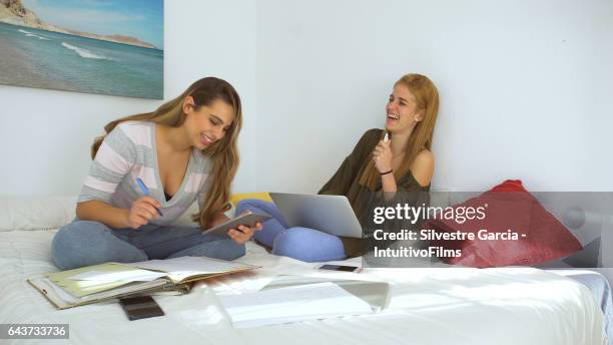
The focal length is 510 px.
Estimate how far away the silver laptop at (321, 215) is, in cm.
160.7
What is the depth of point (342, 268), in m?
1.347
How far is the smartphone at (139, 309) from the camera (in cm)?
93.1
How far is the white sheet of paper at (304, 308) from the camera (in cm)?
93.1
